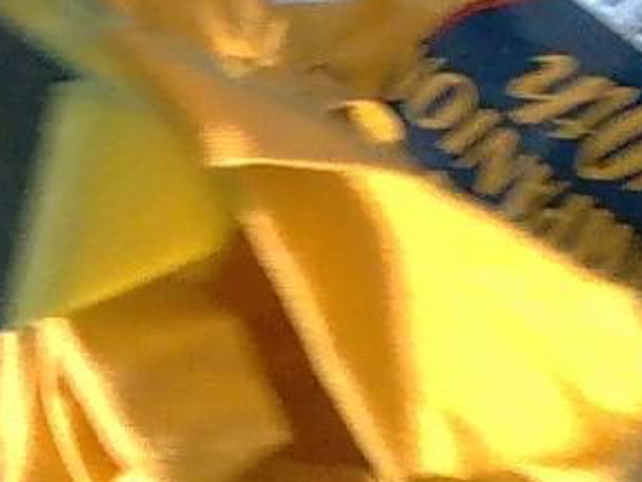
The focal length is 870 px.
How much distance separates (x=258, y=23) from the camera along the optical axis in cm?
35.3

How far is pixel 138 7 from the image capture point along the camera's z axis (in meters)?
0.371

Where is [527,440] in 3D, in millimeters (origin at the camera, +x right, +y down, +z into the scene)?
(33, 32, 143)

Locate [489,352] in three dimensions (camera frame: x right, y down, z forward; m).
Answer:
(0.026, 0.017, 0.139)

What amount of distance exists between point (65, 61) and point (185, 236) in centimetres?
3.1

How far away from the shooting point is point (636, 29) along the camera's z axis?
1.011ft

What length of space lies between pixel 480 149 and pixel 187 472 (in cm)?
19.1

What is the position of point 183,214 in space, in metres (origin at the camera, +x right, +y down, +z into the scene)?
(-0.019, -0.004, 0.121)

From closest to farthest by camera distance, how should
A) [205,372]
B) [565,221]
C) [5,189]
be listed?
1. [5,189]
2. [205,372]
3. [565,221]

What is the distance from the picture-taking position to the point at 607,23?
1.025 ft

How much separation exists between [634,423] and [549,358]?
0.014 metres

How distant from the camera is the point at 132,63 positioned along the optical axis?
12.4 centimetres

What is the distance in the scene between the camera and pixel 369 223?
0.133 meters

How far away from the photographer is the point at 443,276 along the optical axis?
13.4 centimetres

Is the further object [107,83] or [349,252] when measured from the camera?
[349,252]

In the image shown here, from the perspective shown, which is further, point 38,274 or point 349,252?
point 349,252

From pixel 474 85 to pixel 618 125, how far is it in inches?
1.97

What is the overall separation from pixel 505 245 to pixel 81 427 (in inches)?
4.91

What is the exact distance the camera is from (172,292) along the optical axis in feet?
0.472

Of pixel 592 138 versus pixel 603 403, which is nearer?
pixel 603 403

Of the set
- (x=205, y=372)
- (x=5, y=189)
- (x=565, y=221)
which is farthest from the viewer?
(x=565, y=221)

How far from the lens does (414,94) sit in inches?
12.43
